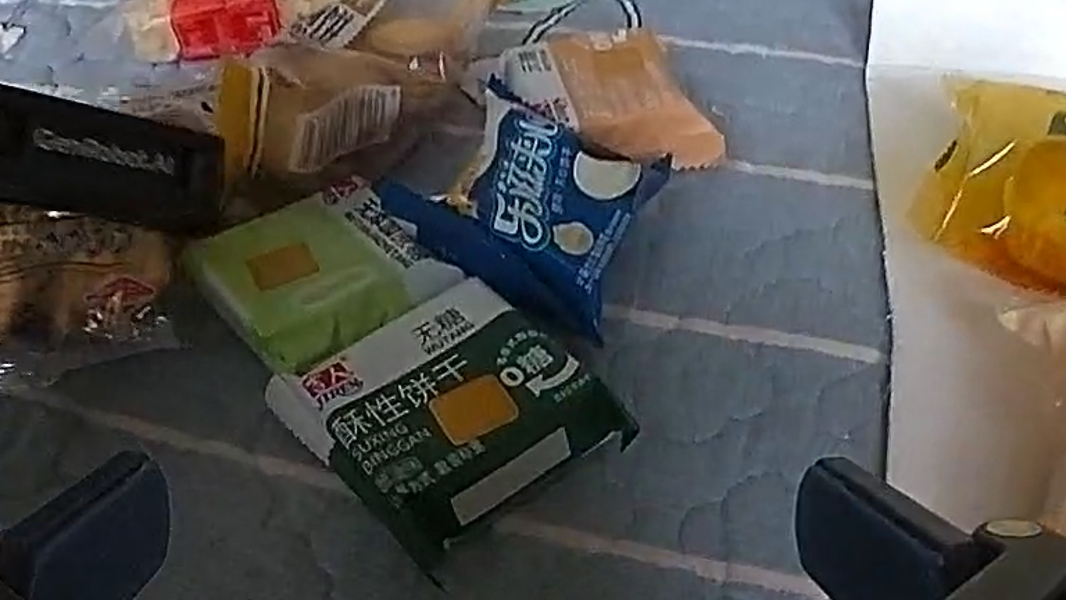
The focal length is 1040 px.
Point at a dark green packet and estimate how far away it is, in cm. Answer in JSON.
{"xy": [474, 431], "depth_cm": 20.7}
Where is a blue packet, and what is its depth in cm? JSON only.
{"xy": [543, 222], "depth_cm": 25.4}
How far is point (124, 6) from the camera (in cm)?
40.4
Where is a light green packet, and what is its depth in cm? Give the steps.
Position in the image: (300, 285)
Edge pixels: (226, 321), (394, 223)
Apparent size = √((394 − 226)² + (321 − 223)²) = 194 px
Actual size ≈ 4.8 cm
Distance from the camera = focal length × actual size ÷ apparent size = 1040 × 4.8 ÷ 194 = 25.7 cm
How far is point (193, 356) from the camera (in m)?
0.248
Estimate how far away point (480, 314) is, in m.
0.231
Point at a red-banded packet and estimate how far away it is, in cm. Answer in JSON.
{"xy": [231, 10], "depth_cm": 36.1}
